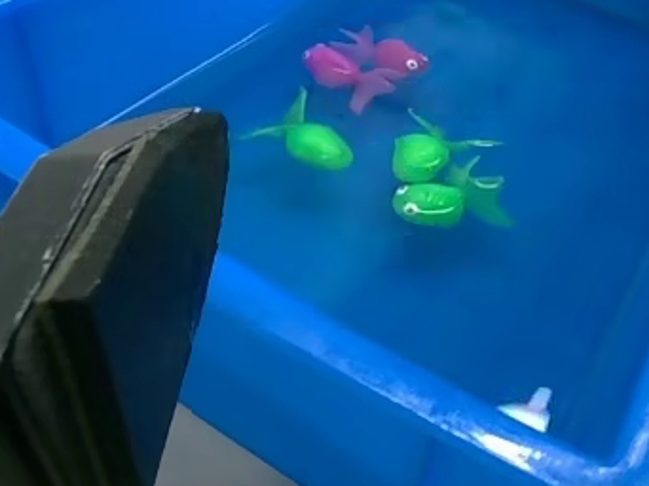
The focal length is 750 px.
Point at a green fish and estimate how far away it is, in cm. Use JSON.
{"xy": [314, 145], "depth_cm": 24.0}
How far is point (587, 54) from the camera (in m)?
0.33
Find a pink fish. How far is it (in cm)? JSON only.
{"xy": [331, 69], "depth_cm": 27.5}
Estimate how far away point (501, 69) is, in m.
0.30
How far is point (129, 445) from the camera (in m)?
0.07
